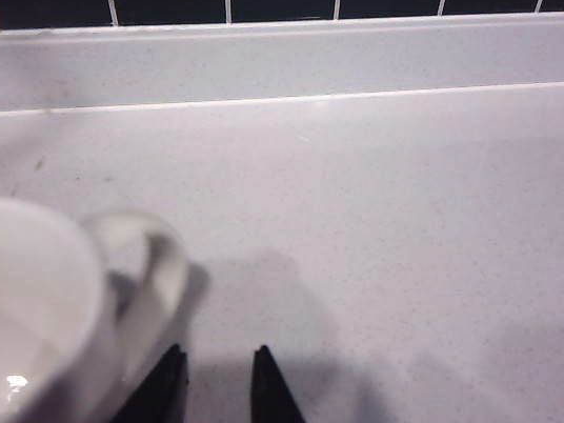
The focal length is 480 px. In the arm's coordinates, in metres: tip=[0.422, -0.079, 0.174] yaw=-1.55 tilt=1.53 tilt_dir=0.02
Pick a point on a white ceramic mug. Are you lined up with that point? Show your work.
White ceramic mug: at (23, 262)
Going straight down, the gripper lands: below the picture
Offset right in the picture ~ -0.053 m
Offset up in the picture ~ 0.029 m
Picture right, in the arm's axes = (cos(yaw), sin(yaw)) = (cos(-1.55), sin(-1.55)) = (0.021, -1.000)
Picture up, in the arm's axes = (-sin(yaw), cos(yaw)) = (1.000, 0.021)
Move = offset right * picture right + offset up * picture up = -0.053 * (0.021, -1.000) + 0.029 * (1.000, 0.021) = (0.028, 0.054) m
Target = tip + move = (0.422, -0.079) + (0.028, 0.054) = (0.450, -0.025) m
Distance to move = sqrt(0.028**2 + 0.054**2) = 0.061 m
Lined up (within 0.02 m)? 0.061 >= 0.02, so no
